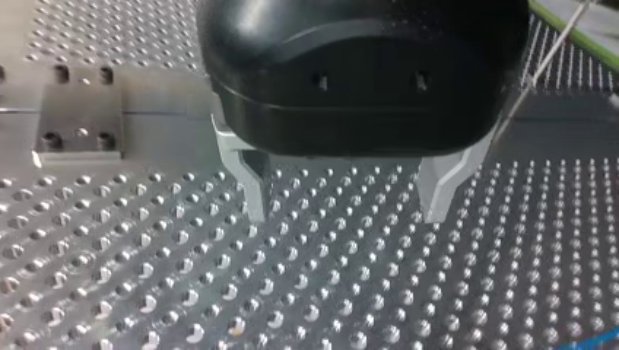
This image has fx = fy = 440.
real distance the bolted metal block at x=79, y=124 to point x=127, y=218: 8.6 centimetres
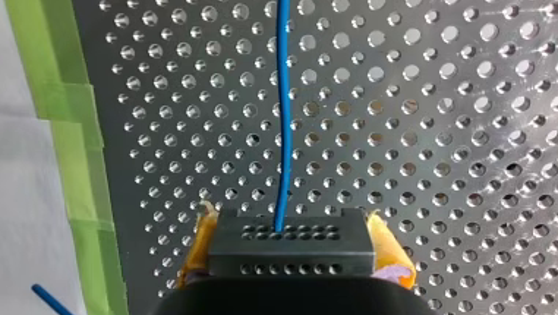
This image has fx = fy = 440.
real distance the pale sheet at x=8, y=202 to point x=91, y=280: 9.4 centimetres
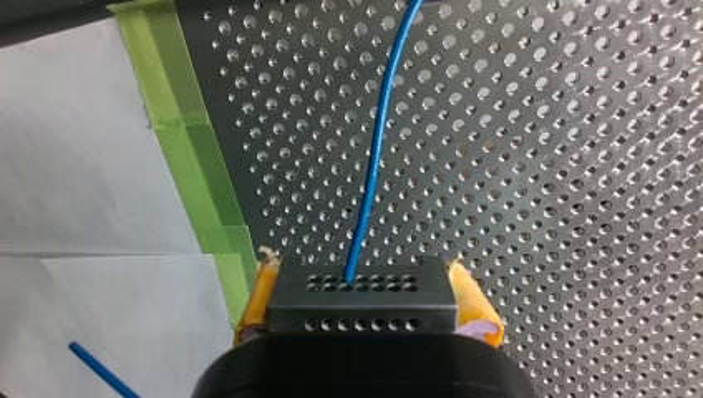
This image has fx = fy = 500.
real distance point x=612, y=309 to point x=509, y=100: 20.2 centimetres
